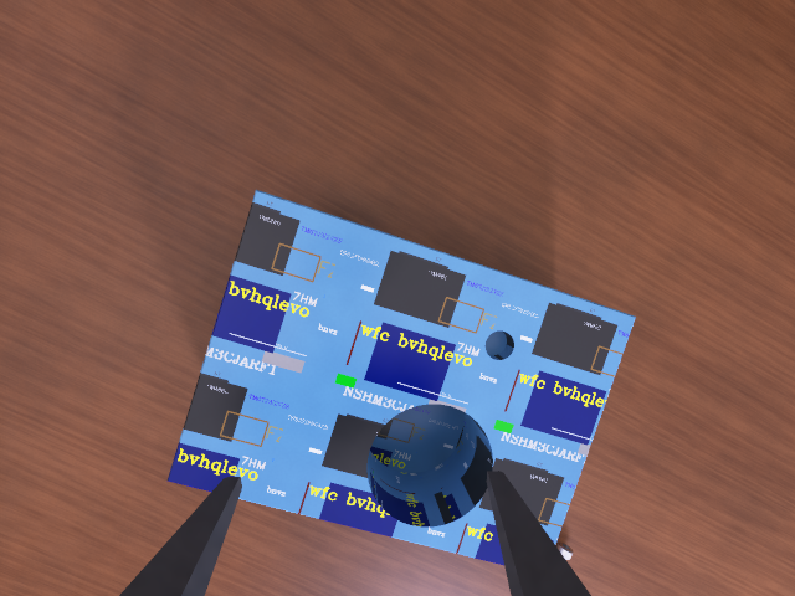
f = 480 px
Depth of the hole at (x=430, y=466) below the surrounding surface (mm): 41
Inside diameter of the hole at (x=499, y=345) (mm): 10
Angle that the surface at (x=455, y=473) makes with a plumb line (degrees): 0
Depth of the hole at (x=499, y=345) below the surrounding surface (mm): 7
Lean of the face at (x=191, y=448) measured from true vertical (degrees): 90
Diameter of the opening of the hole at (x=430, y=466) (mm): 43
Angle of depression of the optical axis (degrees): 82
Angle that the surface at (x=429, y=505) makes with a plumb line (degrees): 0
